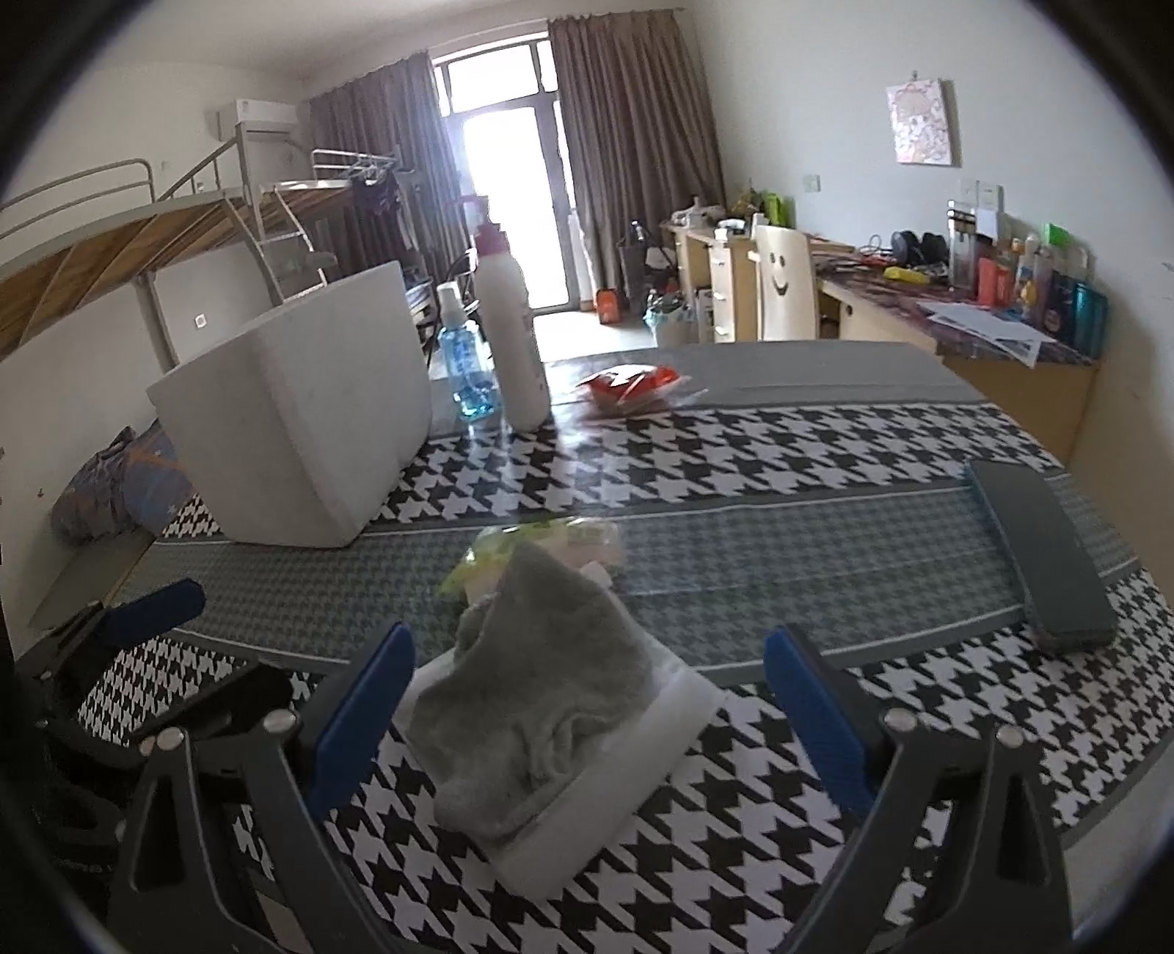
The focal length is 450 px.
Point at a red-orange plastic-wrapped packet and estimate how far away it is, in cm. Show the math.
Location: (621, 389)
Edge pixels: (592, 399), (676, 371)
Span in pixels = √((676 - 592)² + (399 - 371)²) = 89 px
True span ≈ 7.5 cm
Distance from the camera = focal length · true span / span in pixels = 450 · 7.5 / 89 = 37.9 cm
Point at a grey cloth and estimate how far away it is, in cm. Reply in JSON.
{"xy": [552, 660], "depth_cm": 17.1}
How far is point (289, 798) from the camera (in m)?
0.046
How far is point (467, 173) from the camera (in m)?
2.896
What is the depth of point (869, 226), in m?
1.227
